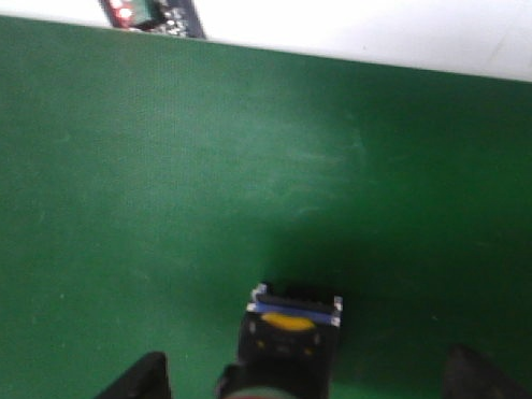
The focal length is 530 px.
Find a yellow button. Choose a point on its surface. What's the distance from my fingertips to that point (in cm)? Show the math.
Where the fingertips would meet: pixel (318, 391), depth ~ 11.7 cm
Yellow button: pixel (290, 323), depth ~ 14.7 cm
Ahead = object depth - fingertip depth = 14.7 - 11.7 = 3.0 cm
Right of the fingertips ~ -0.7 cm
Down from the fingertips ~ -1.0 cm
Distance = sqrt(ahead**2 + right**2 + down**2) = sqrt(3.0**2 + (-0.7)**2 + (-1.0)**2) = 3.2 cm
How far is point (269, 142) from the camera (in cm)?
16.9
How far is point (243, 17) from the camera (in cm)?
21.8
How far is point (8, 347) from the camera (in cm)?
20.2
